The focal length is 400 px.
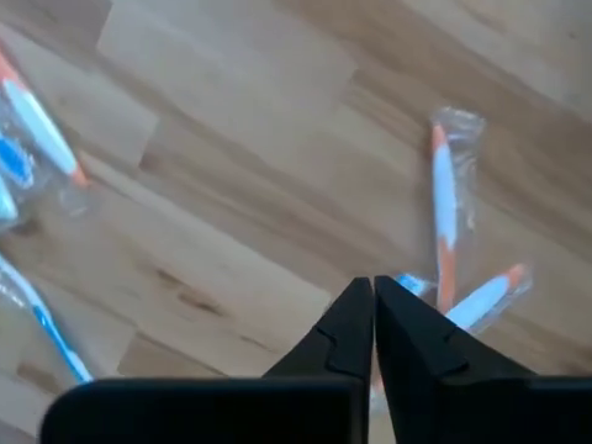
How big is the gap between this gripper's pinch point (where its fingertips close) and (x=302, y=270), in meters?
0.14

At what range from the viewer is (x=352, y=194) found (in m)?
0.23

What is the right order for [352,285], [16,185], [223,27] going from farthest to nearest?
[16,185] → [223,27] → [352,285]

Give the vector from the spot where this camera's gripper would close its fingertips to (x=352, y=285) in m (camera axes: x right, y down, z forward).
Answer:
(-0.008, -0.003, -0.009)

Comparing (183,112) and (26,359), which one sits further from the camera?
(26,359)

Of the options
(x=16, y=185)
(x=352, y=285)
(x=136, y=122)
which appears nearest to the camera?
(x=352, y=285)

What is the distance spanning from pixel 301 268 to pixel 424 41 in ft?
0.49

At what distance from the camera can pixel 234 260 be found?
0.26 metres

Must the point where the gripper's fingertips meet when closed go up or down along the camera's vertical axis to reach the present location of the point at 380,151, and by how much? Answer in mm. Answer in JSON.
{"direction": "up", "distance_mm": 59}

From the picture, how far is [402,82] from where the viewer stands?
0.704ft

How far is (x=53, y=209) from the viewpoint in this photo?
0.890ft

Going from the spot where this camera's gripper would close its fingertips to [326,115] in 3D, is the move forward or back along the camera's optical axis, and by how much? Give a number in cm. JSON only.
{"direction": "forward", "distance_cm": 11.9}

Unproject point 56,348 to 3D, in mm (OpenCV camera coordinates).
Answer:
(-167, 89, 297)

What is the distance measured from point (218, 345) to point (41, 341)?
12.8 cm

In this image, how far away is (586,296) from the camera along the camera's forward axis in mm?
220

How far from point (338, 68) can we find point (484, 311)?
16.8 centimetres

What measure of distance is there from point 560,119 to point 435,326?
192mm

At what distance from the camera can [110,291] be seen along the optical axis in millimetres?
279

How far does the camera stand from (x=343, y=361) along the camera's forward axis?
61 millimetres

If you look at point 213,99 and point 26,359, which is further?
point 26,359

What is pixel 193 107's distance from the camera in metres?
0.24

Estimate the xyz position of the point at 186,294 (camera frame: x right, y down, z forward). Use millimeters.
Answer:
(-70, 47, 269)

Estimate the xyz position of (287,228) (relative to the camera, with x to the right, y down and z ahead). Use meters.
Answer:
(-0.004, 0.004, 0.246)

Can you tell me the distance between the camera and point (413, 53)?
21.0cm

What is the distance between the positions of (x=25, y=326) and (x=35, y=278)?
3.9 centimetres

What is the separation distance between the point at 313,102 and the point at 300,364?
188 mm

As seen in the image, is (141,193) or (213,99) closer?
(213,99)
